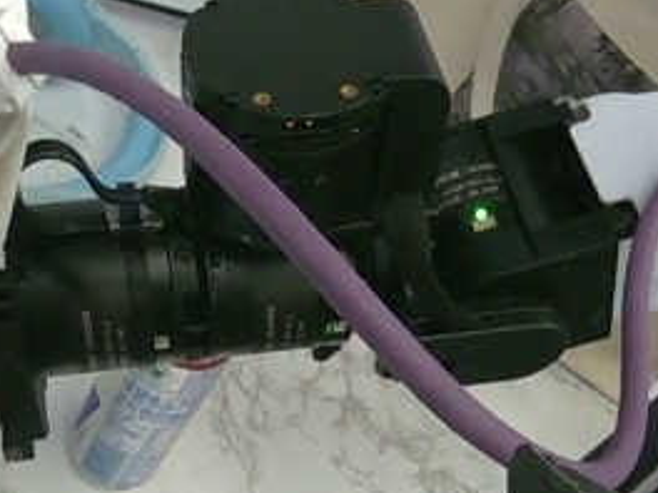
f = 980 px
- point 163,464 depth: 53.8 cm
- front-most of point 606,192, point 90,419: point 606,192
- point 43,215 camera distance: 30.0 cm
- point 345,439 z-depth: 61.0 cm
